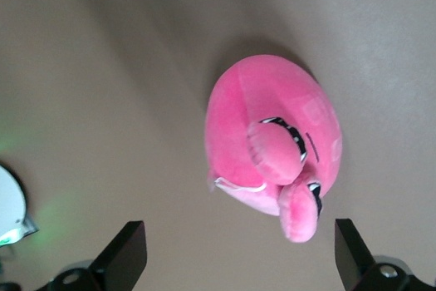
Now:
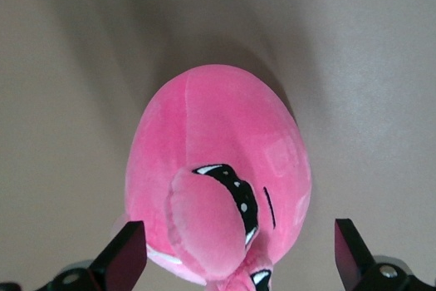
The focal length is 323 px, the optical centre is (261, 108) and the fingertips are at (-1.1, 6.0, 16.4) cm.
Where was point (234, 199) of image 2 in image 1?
[289, 133]
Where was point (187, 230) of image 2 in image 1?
[265, 153]
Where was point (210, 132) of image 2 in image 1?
[263, 101]
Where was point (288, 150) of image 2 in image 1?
[319, 106]
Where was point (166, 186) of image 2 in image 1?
[240, 141]
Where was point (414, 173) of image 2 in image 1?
[423, 115]
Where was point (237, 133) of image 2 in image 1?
[281, 98]
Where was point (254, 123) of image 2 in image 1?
[292, 90]
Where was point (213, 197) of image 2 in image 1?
[277, 133]
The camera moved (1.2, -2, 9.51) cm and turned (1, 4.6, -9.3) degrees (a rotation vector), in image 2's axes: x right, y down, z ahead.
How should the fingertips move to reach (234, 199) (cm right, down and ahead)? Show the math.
In image 1: (289, 133)
Lens distortion: small
With the camera's turn undone = (289, 133) rotated by (-1, -4.6, 9.3) degrees = (258, 141)
Disparity in y = 141 - 199 = -58 px
Pixels from centre = 141 - 108 = 33 px
Depth = (focal length * move down - pixels from centre * move ahead) / disparity = (323 * (-2) - 33 * 9.51) / (-58) = (-646 - 313.83) / (-58) = -959.83 / (-58) = 16.5 cm
Right of the camera = (x - centre x) * depth / focal length = (234 - 261) * 16.5 / 323 = -1.4 cm
Down from the camera = (y - centre y) * depth / focal length = (199 - 108) * 16.5 / 323 = 4.6 cm
From the fingertips = (right, down, depth) - fingertips = (-1.4, 4.6, 16.5) - (-1.1, 6.0, 16.4) = (-0.3, -1.4, 0.1) cm
If I closed now, would that point be between the fingertips? maybe
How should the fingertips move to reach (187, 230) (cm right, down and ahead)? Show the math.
In image 1: (265, 153)
Lens distortion: small
With the camera's turn undone = (265, 153) rotated by (-1, -4.6, 9.3) degrees = (231, 157)
Disparity in y = 157 - 230 = -73 px
Pixels from centre = 157 - 108 = 49 px
Depth = (focal length * move down - pixels from centre * move ahead) / disparity = (323 * (-2) - 49 * 9.51) / (-73) = (-646 - 465.99) / (-73) = -1111.99 / (-73) = 15.2 cm
Right of the camera = (x - centre x) * depth / focal length = (187 - 261) * 15.2 / 323 = -3.5 cm
Down from the camera = (y - centre y) * depth / focal length = (230 - 108) * 15.2 / 323 = 5.7 cm
From the fingertips = (right, down, depth) - fingertips = (-3.5, 5.7, 15.2) - (-1.1, 6.0, 16.4) = (-2.4, -0.3, -1.2) cm
If I closed now, would that point be between the fingertips? maybe
